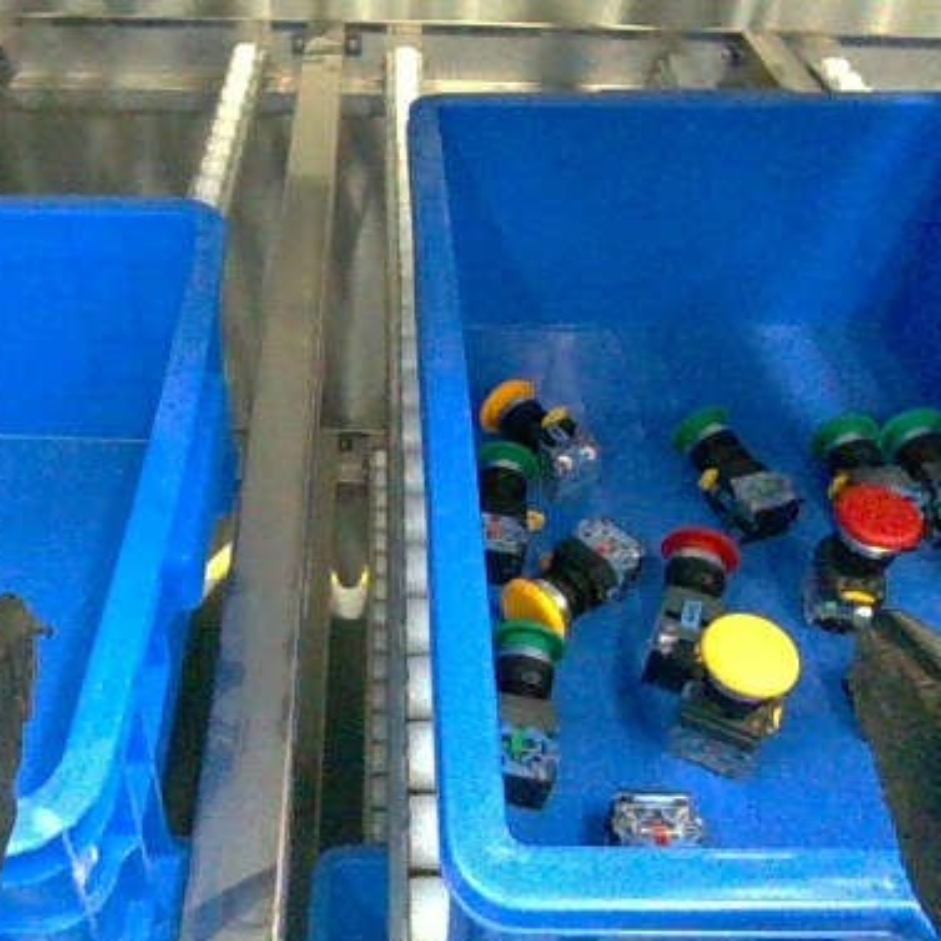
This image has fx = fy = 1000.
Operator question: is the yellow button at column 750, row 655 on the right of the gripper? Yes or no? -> yes
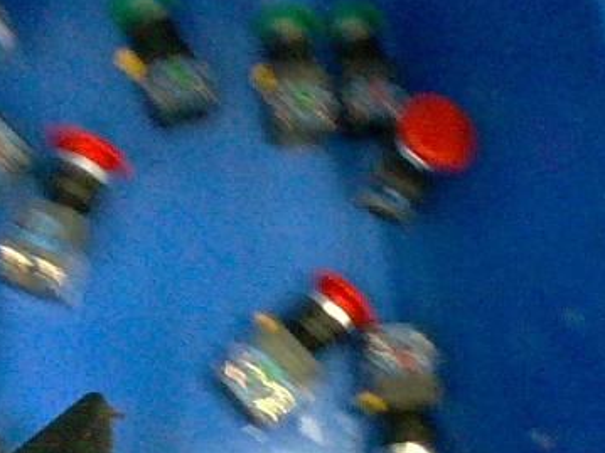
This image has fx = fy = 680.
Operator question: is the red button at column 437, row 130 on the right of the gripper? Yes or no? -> yes
